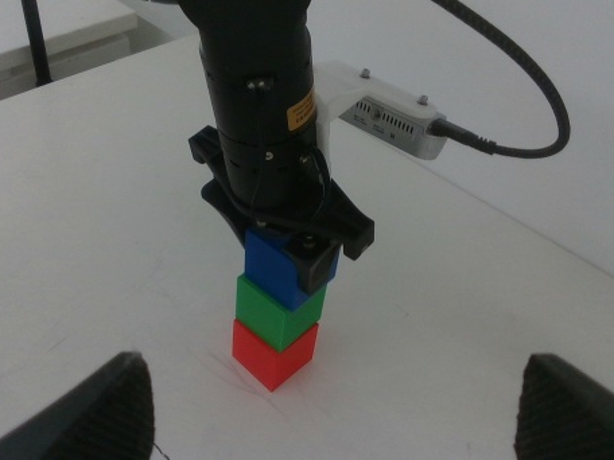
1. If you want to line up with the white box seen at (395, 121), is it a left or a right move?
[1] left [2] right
2
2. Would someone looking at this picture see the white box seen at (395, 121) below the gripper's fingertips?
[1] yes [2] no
2
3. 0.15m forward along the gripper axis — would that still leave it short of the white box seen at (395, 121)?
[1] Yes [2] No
1
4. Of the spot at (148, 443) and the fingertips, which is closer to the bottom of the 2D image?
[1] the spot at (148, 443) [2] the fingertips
1
